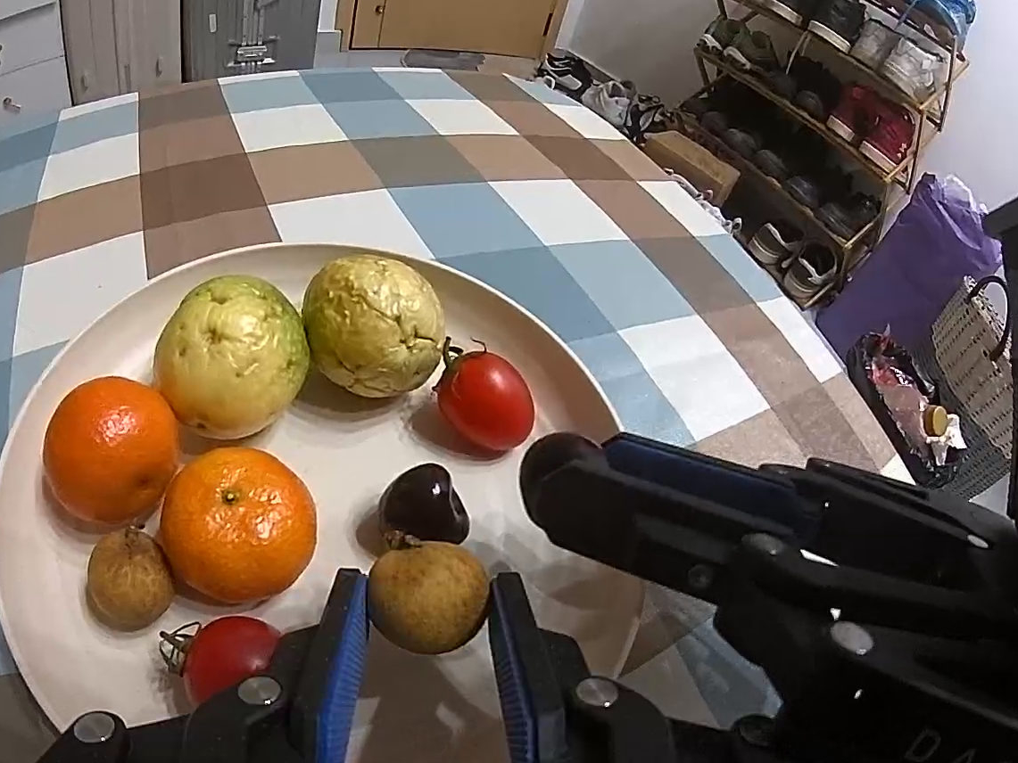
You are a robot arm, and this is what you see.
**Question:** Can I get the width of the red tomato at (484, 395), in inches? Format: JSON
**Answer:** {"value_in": 1.5}

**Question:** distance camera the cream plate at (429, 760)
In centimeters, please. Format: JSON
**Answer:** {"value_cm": 14.5}

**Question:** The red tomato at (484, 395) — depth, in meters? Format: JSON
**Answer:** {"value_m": 0.194}

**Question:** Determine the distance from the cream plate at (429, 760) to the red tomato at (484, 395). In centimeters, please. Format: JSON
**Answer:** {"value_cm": 12.4}

